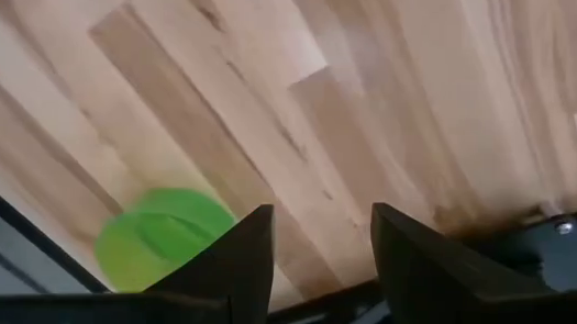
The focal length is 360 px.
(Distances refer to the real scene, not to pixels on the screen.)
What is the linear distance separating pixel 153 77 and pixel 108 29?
0.042 m

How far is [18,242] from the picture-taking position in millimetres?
359

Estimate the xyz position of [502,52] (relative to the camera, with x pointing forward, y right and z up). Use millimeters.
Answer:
(228, 139, 71)

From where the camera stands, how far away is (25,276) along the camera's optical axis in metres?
0.383

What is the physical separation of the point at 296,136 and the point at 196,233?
0.457ft

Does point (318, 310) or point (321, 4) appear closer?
point (321, 4)

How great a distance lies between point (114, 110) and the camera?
27.5 cm

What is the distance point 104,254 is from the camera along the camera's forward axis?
1.179 feet

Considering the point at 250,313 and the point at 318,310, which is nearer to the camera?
the point at 250,313

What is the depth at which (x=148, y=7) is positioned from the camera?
0.233 metres

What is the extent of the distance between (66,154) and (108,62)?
9.7cm

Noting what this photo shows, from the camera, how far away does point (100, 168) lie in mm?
304

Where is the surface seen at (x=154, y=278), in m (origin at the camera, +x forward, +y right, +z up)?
(0.372, -0.139, -0.121)

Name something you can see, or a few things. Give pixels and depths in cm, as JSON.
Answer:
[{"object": "green bowl", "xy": [161, 237], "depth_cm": 34.2}]

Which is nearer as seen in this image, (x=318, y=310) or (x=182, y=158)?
(x=182, y=158)

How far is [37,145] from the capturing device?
0.298m

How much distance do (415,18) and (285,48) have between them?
0.086m

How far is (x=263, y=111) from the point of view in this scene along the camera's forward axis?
264 mm
